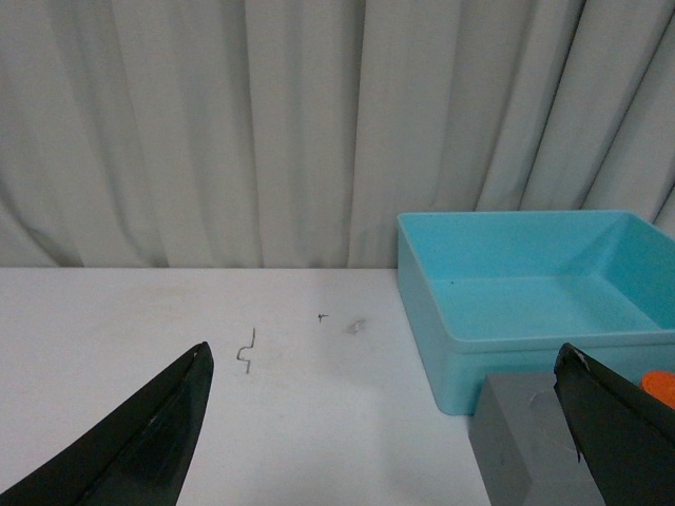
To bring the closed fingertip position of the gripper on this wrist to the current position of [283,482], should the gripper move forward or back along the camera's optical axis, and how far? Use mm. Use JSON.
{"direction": "forward", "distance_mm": 240}

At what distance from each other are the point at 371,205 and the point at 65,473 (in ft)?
1.640

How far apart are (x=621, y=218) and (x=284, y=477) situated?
1.725 feet

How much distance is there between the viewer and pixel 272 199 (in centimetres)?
53.9

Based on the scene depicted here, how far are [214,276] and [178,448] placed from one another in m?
0.529

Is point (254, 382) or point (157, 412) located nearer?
point (157, 412)

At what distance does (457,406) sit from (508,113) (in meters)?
0.329

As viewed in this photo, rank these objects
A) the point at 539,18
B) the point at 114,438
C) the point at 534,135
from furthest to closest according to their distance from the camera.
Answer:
1. the point at 534,135
2. the point at 539,18
3. the point at 114,438

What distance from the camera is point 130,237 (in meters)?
0.583

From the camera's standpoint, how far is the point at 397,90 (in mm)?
458

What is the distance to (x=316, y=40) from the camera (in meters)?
0.437

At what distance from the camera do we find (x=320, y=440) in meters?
0.375

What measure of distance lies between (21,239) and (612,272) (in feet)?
2.684

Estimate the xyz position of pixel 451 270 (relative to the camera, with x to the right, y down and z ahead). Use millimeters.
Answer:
(157, 15, 577)

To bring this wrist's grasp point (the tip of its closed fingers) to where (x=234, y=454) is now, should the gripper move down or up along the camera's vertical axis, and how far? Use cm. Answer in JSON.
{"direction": "down", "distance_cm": 14.8}

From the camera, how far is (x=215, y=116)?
1.582 ft

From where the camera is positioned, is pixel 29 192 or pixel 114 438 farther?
pixel 29 192

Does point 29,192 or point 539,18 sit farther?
point 29,192

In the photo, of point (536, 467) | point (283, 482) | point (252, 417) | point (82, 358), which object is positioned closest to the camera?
point (536, 467)

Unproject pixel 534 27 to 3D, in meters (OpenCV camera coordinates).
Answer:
(0.203, -0.239, 0.430)

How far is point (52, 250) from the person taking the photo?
603 mm

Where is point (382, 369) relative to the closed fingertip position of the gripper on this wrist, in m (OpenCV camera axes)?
(0.039, 0.096, 0.346)

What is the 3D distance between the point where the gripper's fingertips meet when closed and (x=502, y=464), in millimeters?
264

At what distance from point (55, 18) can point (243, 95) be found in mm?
193

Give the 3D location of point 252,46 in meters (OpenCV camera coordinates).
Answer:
(-0.087, -0.220, 0.433)

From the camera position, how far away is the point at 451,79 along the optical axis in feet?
1.525

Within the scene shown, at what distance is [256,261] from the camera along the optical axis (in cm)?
60.7
